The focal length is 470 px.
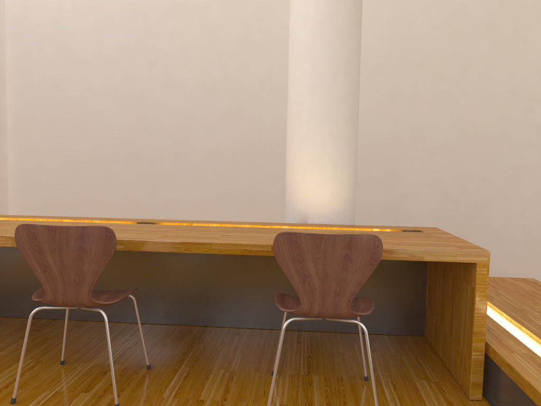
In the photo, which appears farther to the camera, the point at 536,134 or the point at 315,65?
the point at 536,134

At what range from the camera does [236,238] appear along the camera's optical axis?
2.02 meters

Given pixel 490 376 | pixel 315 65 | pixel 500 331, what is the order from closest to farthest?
pixel 490 376 < pixel 500 331 < pixel 315 65

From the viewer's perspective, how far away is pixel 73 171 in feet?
14.9

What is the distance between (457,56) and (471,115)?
21.4 inches

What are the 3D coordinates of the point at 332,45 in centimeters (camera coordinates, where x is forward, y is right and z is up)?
(259, 34, 87)

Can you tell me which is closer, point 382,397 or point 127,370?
point 382,397

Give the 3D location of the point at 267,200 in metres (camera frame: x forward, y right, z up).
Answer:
(4.43, -0.03, 0.03)

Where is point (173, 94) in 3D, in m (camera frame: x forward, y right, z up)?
(4.43, -0.92, 1.03)

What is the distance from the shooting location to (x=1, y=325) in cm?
265

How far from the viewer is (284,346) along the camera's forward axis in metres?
2.42

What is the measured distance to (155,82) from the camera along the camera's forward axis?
4.43 m

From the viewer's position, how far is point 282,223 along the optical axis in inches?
103

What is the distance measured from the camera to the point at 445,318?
2.23 m

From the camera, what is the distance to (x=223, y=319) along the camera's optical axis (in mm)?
2685

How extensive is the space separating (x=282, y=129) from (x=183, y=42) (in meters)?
1.24

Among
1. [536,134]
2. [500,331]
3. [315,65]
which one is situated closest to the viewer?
[500,331]

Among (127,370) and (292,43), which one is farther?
(292,43)

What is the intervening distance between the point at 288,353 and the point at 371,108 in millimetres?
2687

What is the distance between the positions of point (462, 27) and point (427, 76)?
1.71 feet

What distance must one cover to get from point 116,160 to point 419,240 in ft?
10.8

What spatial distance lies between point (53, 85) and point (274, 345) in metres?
3.51

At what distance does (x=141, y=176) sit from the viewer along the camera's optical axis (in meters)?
4.51
